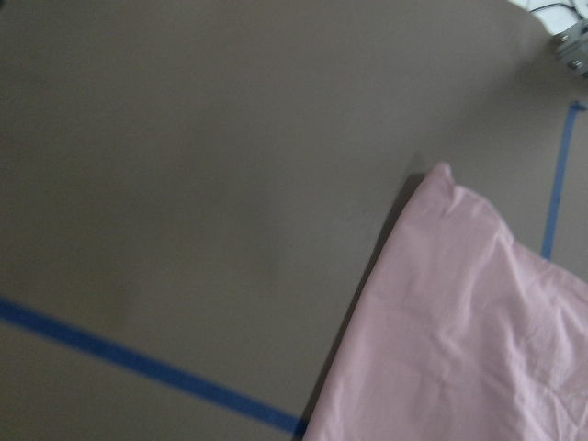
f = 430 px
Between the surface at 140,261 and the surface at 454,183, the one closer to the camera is the surface at 140,261.
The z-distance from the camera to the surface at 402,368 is 27 centimeters.
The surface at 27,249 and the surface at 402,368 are 22 centimeters apart.
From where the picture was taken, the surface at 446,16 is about 35 centimeters away.
